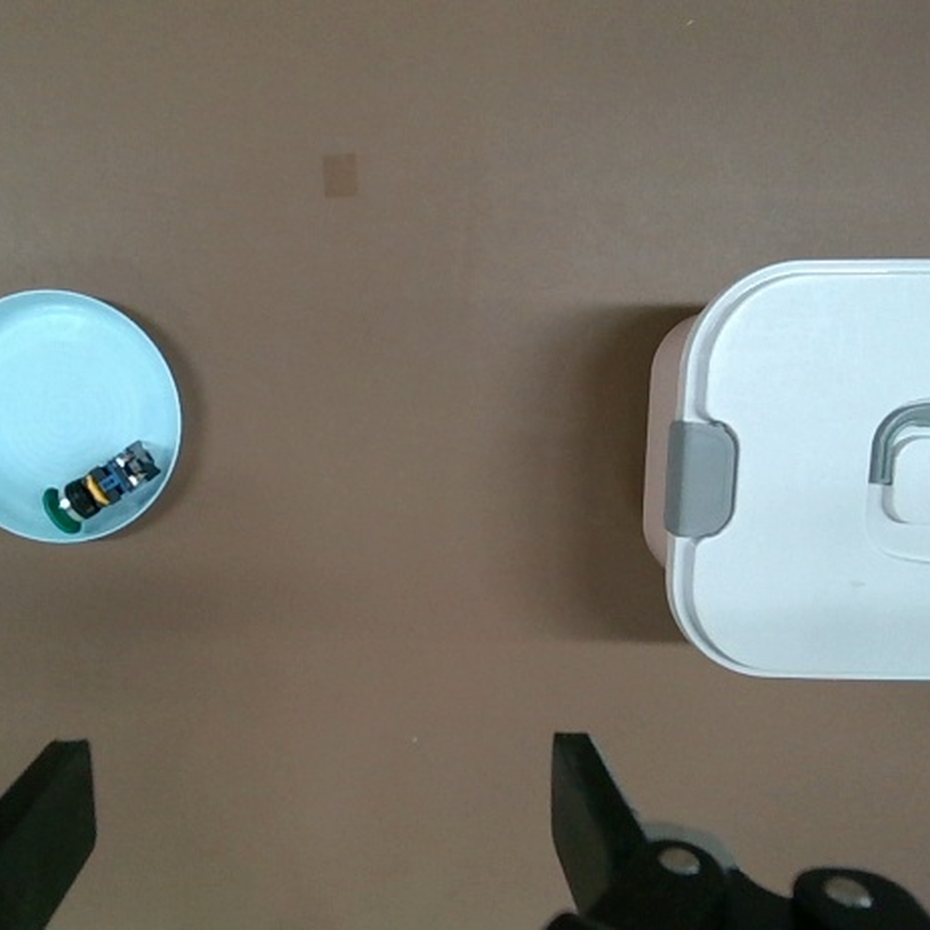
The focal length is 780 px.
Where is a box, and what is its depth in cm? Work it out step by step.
Pixel: (852, 429)
Edge pixels: (828, 261), (828, 678)
Span in the image = 678 - 261 = 417 px
True span ≈ 23.7 cm
Distance = focal length × true span / span in the image = 780 × 23.7 / 417 = 44.3 cm
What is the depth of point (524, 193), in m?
0.556
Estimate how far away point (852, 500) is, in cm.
43.7
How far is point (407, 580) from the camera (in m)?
0.600
